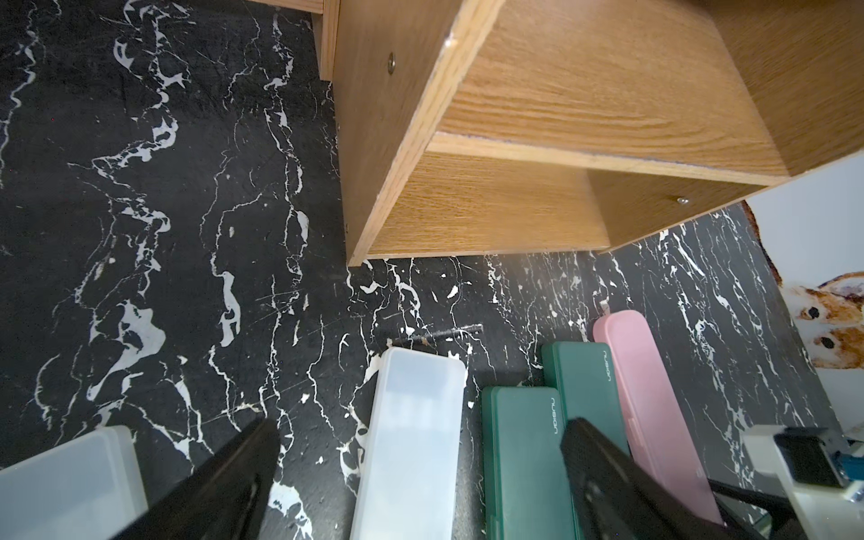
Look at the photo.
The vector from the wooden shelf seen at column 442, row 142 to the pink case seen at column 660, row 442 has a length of 36.5 centimeters.
